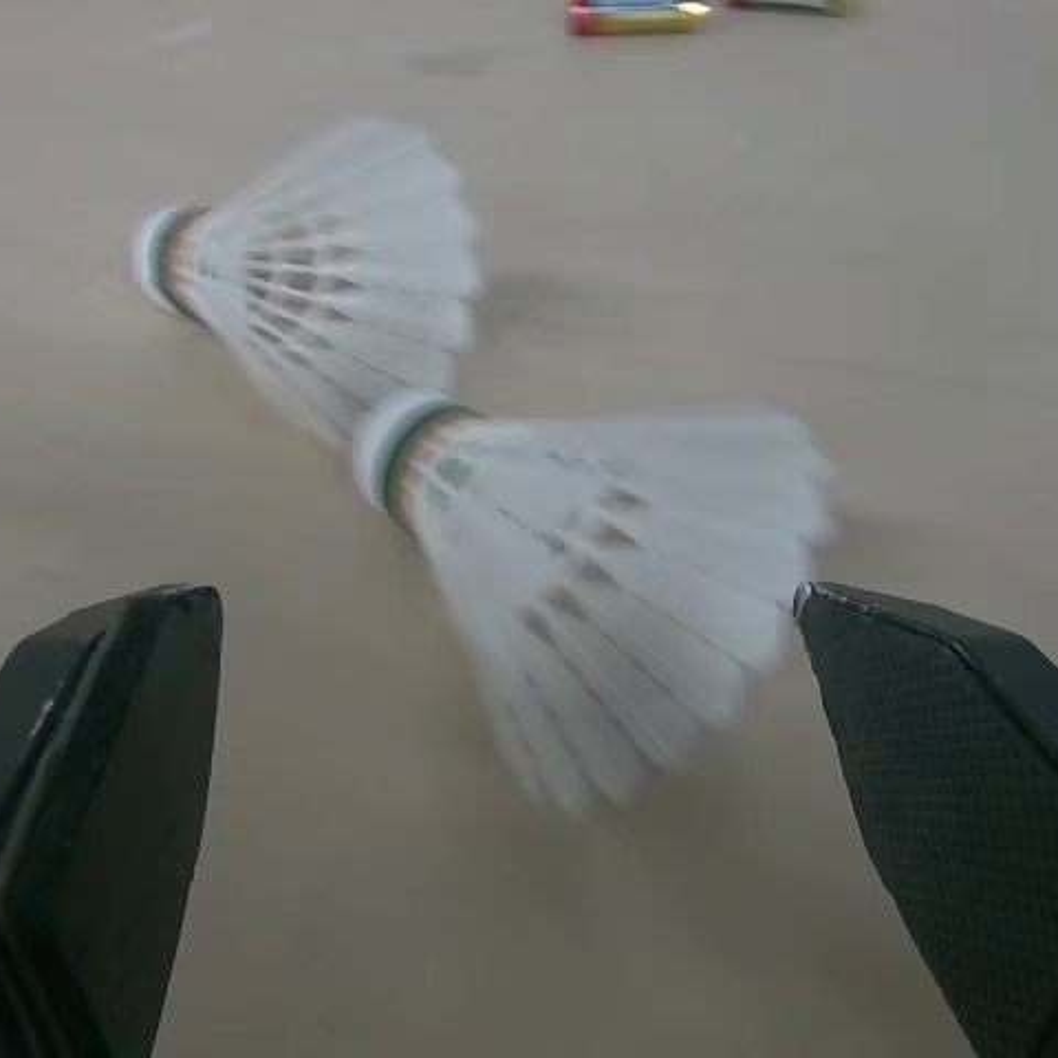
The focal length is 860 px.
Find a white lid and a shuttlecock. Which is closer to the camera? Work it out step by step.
White lid: at (391, 419), depth ≈ 16.3 cm
Shuttlecock: at (331, 270), depth ≈ 18.8 cm
Depths: 16.3 < 18.8
Closer: white lid
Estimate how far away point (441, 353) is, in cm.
19.1
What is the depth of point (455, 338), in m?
0.192
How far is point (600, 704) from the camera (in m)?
0.119
